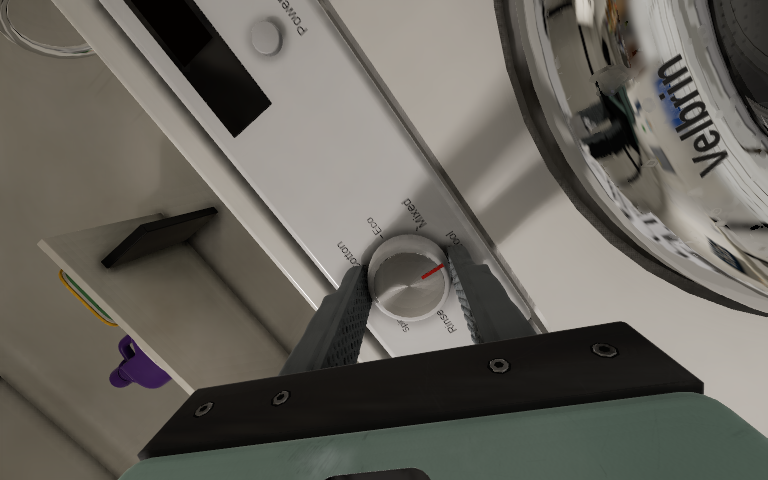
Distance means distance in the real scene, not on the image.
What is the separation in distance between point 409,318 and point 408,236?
49mm

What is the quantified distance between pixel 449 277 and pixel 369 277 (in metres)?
0.046

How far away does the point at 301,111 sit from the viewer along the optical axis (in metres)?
0.169

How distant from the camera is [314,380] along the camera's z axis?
72 millimetres

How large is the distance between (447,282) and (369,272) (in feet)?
0.149

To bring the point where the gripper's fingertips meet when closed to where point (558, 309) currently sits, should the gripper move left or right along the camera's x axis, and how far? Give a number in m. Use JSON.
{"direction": "right", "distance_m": 0.100}

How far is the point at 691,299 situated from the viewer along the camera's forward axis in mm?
184

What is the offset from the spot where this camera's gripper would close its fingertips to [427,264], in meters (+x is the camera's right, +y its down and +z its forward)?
(0.009, -0.007, -0.018)

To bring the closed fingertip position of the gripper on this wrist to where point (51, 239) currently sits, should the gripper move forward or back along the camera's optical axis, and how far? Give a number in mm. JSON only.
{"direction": "forward", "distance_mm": 386}

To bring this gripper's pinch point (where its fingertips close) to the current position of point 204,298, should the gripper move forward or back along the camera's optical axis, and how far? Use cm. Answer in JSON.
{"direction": "forward", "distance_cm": 59.7}

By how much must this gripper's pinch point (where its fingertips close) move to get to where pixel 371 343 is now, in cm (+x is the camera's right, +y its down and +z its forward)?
(-2.4, 5.3, 2.6)

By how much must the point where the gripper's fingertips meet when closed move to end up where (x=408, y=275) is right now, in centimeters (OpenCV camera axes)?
(-0.1, -0.1, -1.6)

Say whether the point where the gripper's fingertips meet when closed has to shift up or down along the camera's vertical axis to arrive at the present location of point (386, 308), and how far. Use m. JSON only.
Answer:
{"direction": "down", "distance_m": 0.020}

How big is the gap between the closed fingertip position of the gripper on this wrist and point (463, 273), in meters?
0.053

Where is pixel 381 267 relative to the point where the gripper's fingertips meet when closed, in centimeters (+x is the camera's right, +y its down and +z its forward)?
(-1.7, -0.5, -1.6)

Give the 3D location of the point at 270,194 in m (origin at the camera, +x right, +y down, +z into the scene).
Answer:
(-0.071, -0.029, 0.184)

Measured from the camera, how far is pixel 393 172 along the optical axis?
174mm

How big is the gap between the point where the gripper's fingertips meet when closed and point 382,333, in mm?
51

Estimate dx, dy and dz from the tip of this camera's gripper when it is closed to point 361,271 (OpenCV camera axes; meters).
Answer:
(-0.029, -0.002, -0.008)

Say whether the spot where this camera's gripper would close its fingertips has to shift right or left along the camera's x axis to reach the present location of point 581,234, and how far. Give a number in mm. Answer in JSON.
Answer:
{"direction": "right", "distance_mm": 105}
